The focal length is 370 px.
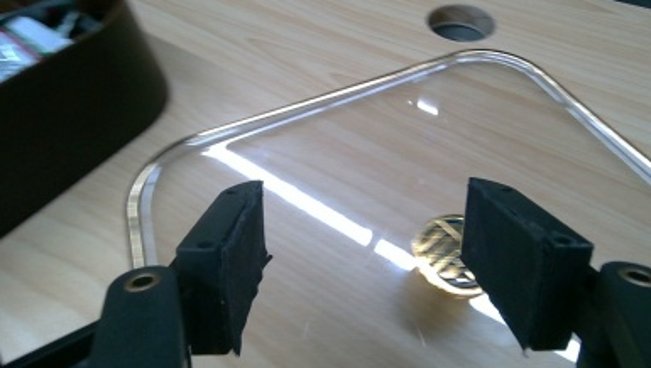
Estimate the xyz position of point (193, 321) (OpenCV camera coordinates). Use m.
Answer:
(-0.022, 0.023, 0.062)

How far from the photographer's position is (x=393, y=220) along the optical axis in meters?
0.18

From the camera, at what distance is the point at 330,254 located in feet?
0.56

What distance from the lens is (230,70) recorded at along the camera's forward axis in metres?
0.25

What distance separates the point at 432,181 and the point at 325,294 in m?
0.08

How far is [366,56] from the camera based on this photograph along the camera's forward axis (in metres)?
0.25

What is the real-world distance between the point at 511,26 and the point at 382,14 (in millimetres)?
94

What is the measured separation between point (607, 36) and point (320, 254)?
0.26m

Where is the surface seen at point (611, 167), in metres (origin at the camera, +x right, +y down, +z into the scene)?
(0.150, -0.008, 0.188)

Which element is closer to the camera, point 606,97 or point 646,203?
point 646,203

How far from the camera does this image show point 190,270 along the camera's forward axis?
0.06 metres

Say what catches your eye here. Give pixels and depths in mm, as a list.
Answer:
- lid (313, 103): 226 mm
- tray (51, 85): 166 mm
- gold knob (445, 250): 132 mm

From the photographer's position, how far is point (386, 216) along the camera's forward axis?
179 millimetres

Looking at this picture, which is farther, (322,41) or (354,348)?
(322,41)

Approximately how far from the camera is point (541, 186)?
0.603 feet

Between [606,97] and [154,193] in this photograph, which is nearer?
[154,193]

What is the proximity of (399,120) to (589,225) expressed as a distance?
0.356 ft

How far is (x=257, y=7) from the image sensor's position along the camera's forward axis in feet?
0.96
